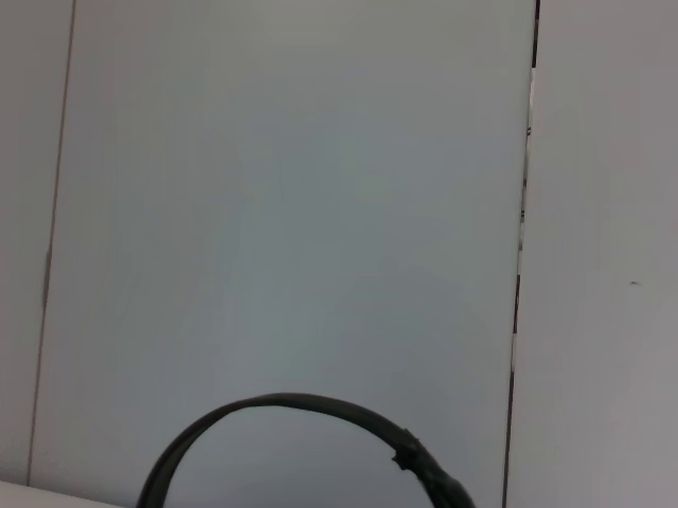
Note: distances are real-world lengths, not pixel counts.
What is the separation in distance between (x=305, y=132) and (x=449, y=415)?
0.807ft

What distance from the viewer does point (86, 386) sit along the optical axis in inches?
22.13

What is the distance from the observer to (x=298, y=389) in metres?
0.51

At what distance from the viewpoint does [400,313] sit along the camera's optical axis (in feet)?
1.60

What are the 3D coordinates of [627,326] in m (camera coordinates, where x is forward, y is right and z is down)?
(0.444, 0.193, 0.049)

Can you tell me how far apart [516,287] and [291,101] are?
229mm

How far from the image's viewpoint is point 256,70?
0.53 metres

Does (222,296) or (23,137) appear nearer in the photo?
(222,296)

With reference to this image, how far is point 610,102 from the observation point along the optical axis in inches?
17.79

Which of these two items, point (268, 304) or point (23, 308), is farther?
point (23, 308)

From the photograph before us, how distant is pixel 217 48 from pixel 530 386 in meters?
0.37

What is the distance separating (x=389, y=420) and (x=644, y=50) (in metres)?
0.32

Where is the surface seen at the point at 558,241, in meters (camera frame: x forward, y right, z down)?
(0.458, 0.151, -0.010)

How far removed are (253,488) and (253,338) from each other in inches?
4.71

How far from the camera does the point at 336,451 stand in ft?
1.63

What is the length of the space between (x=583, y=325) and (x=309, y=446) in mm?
225

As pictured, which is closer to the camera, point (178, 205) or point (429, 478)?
point (429, 478)

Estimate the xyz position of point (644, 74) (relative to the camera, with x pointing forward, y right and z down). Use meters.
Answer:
(0.446, 0.206, -0.125)

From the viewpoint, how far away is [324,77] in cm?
51.2

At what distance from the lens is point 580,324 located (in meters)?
0.45

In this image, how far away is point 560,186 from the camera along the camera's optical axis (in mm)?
459
